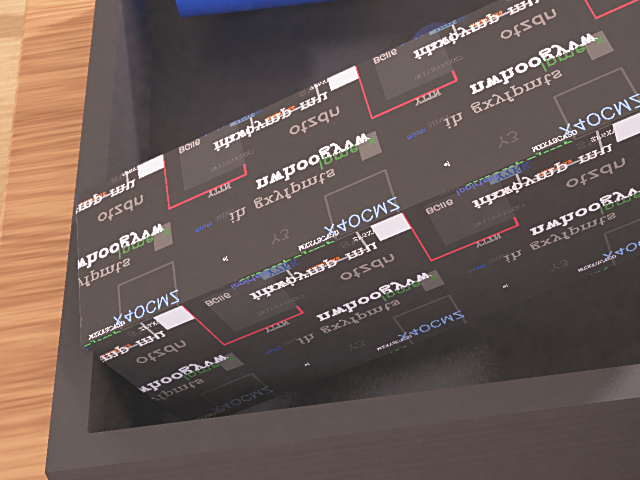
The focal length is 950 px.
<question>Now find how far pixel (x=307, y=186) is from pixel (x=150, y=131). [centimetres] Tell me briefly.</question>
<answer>They're about 21.4 cm apart.</answer>
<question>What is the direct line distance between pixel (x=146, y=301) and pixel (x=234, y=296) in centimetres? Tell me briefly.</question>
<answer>~2.8 cm</answer>
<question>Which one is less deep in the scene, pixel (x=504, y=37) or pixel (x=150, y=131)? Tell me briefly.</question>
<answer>Pixel (x=504, y=37) is nearer.</answer>
